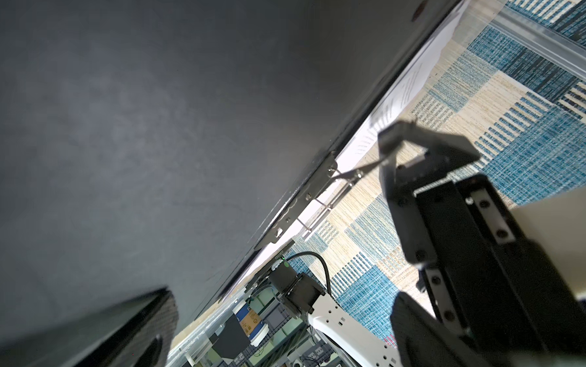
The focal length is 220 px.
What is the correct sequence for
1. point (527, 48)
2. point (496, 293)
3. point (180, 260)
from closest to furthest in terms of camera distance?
point (180, 260) → point (496, 293) → point (527, 48)

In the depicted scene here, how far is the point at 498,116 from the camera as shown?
0.58 metres

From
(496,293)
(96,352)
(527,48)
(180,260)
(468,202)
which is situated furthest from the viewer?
(527,48)

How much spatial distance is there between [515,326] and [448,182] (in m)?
0.09

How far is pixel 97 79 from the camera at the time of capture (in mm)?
28

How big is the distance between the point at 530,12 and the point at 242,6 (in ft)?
2.72

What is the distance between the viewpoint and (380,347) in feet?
1.41

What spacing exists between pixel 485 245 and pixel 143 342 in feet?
0.64

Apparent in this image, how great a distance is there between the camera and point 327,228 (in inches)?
32.00

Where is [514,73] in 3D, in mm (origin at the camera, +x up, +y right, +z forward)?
(257, 555, 558)

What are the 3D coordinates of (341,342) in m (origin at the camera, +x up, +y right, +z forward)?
(-0.291, 0.096, 0.441)

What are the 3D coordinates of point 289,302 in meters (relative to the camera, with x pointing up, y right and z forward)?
(-0.247, -0.009, 0.497)

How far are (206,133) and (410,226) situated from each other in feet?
0.57

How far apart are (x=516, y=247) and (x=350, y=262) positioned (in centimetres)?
71.2

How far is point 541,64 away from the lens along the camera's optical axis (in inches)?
21.04

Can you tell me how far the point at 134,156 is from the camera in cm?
3.7

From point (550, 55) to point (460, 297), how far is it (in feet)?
2.36

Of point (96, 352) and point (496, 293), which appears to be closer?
point (96, 352)

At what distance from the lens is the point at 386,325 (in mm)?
799

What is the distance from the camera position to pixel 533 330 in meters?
0.12

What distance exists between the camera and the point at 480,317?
0.449ft

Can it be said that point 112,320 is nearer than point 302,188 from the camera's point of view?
Yes
